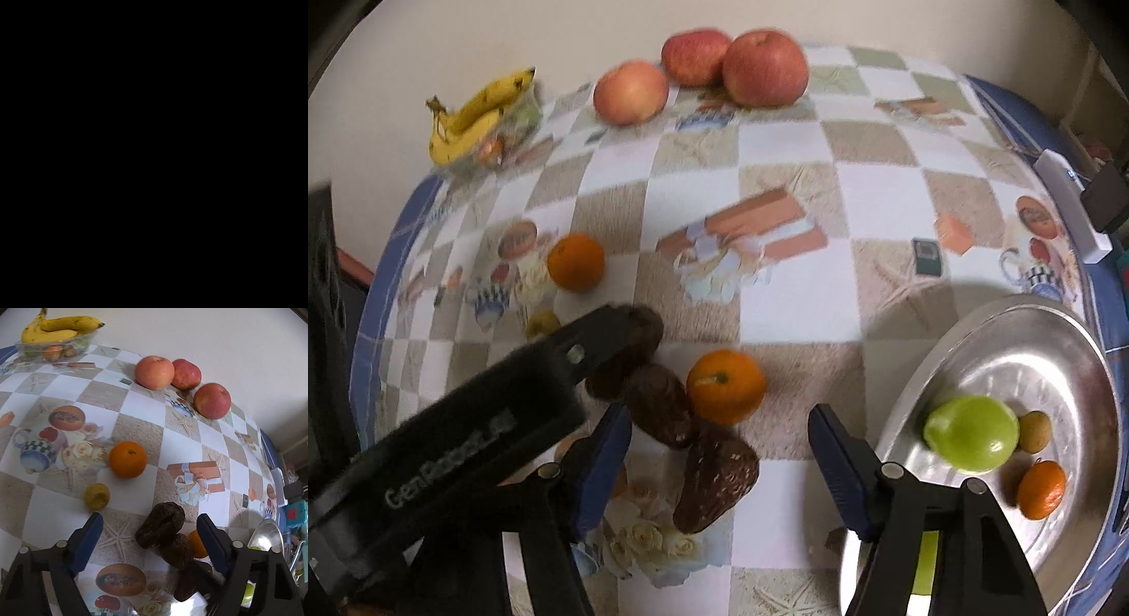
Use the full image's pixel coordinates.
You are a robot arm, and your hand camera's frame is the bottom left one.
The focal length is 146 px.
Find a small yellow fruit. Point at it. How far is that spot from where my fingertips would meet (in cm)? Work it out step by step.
Where the fingertips would meet: pixel (148, 512), depth ≈ 13.1 cm
Small yellow fruit: pixel (96, 499), depth ≈ 12.5 cm
Forward = object depth - fingertip depth = 12.5 - 13.1 = -0.6 cm
Right of the fingertips ≈ -4.7 cm
Down from the fingertips ≈ -1.2 cm
Total distance = √(forward² + right² + down²) = √((-0.6)² + (-4.7)² + (-1.2)²) = 4.9 cm
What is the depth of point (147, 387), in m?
0.227
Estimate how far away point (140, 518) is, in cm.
15.2
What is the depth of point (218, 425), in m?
0.278
